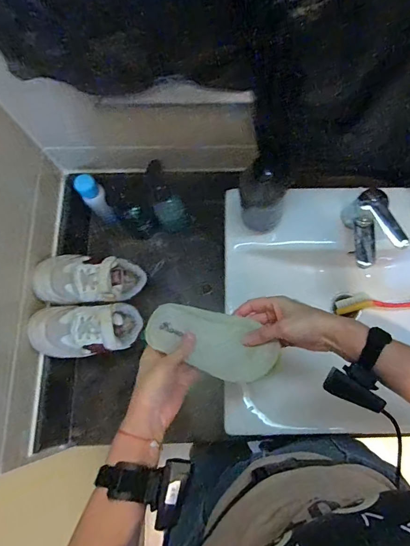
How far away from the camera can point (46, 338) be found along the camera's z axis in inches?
25.07

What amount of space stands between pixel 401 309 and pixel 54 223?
2.130 ft

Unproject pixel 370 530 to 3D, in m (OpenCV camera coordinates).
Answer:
(0.103, 0.162, 0.212)

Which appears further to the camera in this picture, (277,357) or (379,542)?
(277,357)

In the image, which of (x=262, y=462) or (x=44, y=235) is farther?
(x=44, y=235)

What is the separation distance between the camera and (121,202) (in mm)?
735

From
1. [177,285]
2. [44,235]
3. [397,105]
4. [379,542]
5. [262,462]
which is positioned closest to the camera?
[379,542]

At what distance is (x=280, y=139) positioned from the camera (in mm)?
608

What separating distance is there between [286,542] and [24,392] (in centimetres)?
51.0

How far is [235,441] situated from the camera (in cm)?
56.5

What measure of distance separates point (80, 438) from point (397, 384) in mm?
584

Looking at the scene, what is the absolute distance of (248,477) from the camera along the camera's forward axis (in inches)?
16.52

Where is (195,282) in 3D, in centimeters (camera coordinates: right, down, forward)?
(-1.4, 2.2, 77.5)

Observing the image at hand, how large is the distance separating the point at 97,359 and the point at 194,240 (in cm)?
29.9

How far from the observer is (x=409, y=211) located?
62.6 centimetres

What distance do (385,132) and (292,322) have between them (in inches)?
17.14

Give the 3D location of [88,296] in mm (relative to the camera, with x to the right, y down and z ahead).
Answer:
(-194, 44, 677)

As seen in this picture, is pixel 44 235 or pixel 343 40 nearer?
pixel 343 40

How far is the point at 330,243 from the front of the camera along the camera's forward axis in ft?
2.151

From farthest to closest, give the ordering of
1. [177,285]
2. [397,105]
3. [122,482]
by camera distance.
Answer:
[177,285] > [397,105] > [122,482]

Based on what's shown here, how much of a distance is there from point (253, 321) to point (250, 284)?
16.1 cm

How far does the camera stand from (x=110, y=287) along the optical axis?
2.194ft

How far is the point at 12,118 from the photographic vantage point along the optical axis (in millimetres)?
627
